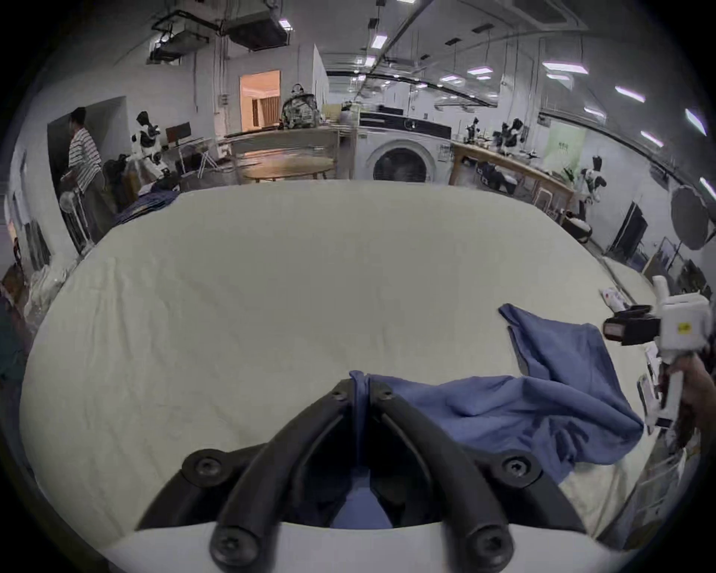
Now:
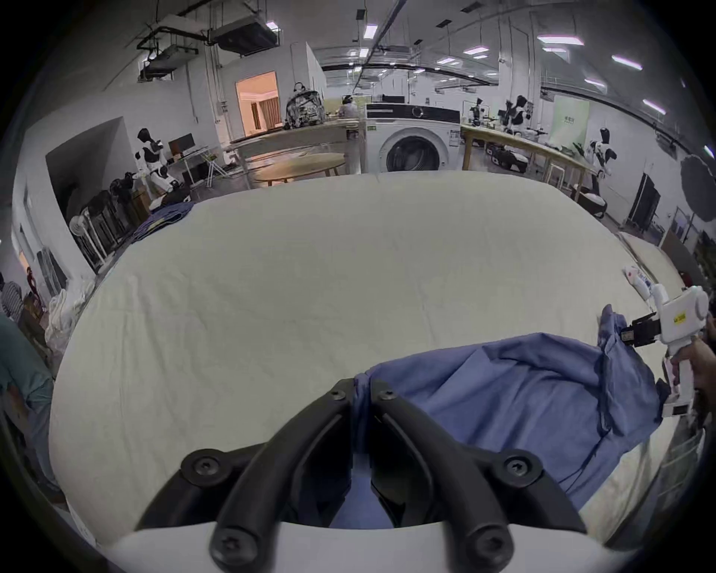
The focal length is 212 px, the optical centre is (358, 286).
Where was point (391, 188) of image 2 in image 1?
[371, 195]
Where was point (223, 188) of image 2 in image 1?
[214, 181]
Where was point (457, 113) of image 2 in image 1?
[448, 129]
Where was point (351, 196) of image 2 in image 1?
[330, 200]
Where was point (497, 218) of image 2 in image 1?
[472, 231]
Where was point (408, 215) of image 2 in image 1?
[382, 223]
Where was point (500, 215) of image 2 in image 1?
[475, 230]
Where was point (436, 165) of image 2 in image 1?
[422, 178]
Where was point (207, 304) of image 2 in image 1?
[178, 290]
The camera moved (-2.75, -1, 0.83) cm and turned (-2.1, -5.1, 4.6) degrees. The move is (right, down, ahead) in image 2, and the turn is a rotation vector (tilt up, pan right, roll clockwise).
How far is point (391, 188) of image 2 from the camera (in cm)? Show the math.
In image 1: (371, 195)
Lens distortion: too large to triangulate
Depth ≈ 58.8 cm
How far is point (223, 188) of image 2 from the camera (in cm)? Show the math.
In image 1: (214, 181)
Lens distortion: too large to triangulate
Depth ≈ 285.5 cm
